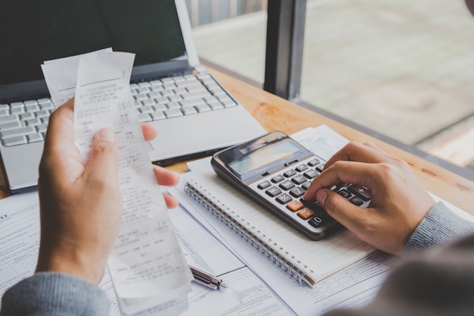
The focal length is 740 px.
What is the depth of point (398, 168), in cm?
72.6
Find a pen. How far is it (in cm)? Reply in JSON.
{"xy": [207, 279], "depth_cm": 67.0}
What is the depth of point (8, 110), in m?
0.877
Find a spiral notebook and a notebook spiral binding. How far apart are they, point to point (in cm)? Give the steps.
Spiral notebook: pixel (275, 233), depth ≈ 71.6 cm
Notebook spiral binding: pixel (249, 234), depth ≈ 71.7 cm
Offset across the image ≈ 2.5 cm
Depth offset = 71.7 - 71.6 = 0.1 cm
Straight-line distance = sqrt(offset across the image^2 + depth offset^2) = sqrt(2.5^2 + 0.1^2) = 2.5 cm
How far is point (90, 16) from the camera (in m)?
0.925
